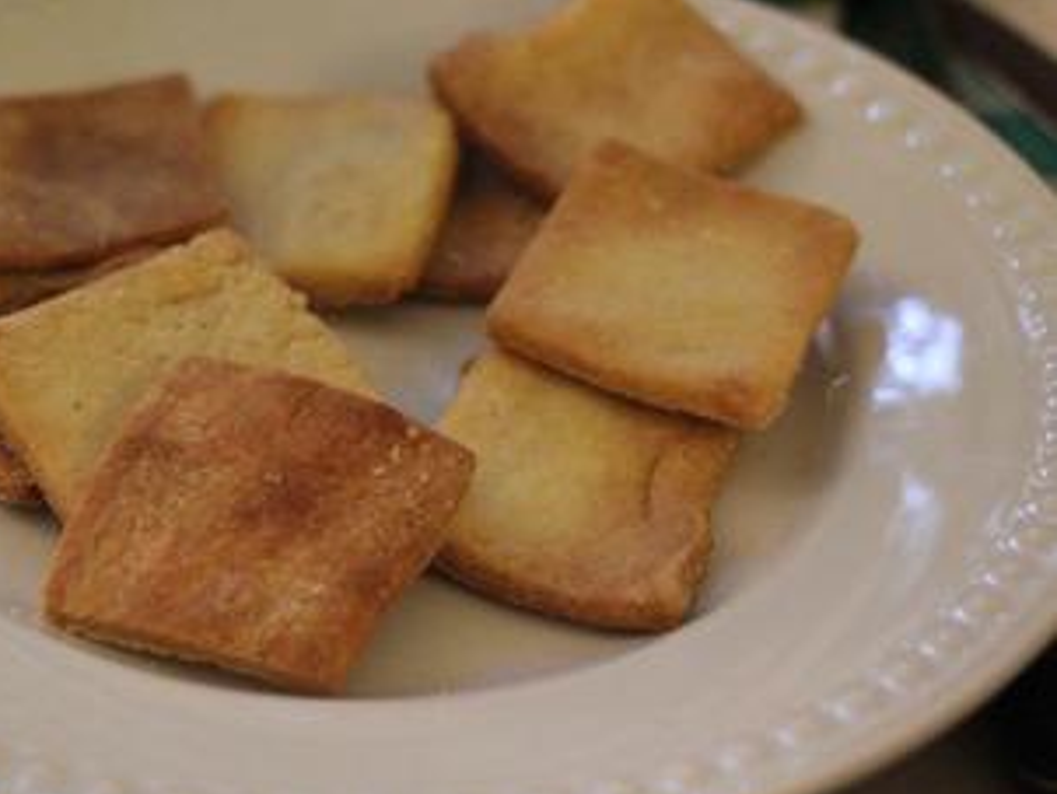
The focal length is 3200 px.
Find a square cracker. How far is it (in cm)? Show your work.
Position in the image: (253, 526)
Edge pixels: (50, 575), (470, 470)
Apparent size = √((470 - 50)² + (575 - 470)²) = 433 px
True size ≈ 6.1 cm
Distance = focal length × true size / apparent size = 3200 × 6.1 / 433 = 45.1 cm
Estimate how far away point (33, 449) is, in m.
0.47
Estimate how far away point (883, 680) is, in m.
0.43
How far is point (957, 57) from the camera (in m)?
0.59
